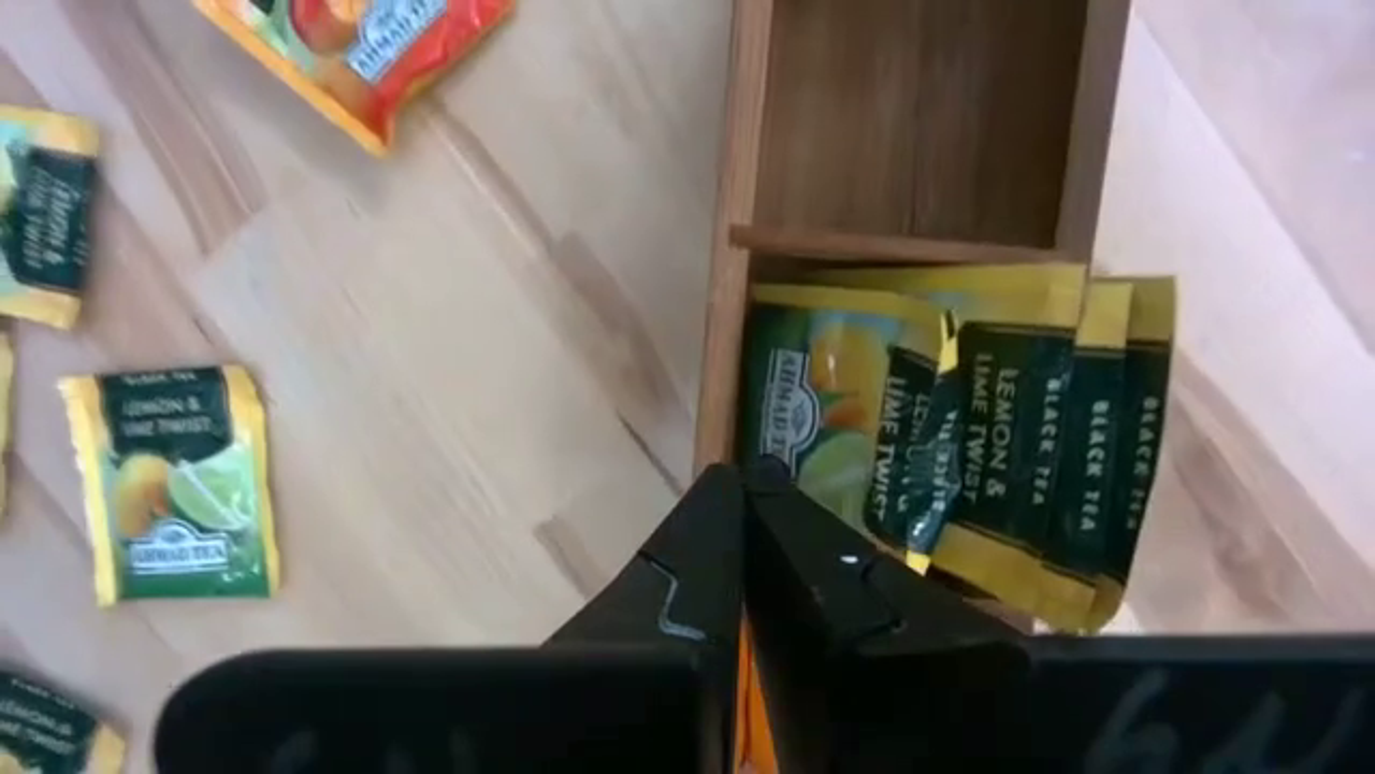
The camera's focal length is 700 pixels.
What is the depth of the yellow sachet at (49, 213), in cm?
21.6
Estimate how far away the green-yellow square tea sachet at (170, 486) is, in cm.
22.9
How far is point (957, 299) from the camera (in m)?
0.14
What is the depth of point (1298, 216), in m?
0.18
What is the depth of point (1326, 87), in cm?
17.7
